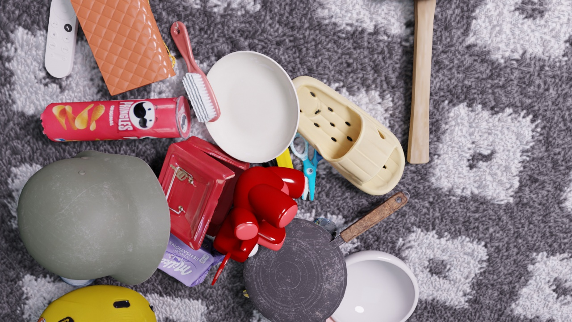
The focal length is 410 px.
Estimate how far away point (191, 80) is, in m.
0.65
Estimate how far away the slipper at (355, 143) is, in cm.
68.1
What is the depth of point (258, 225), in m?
0.63
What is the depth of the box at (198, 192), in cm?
72.9
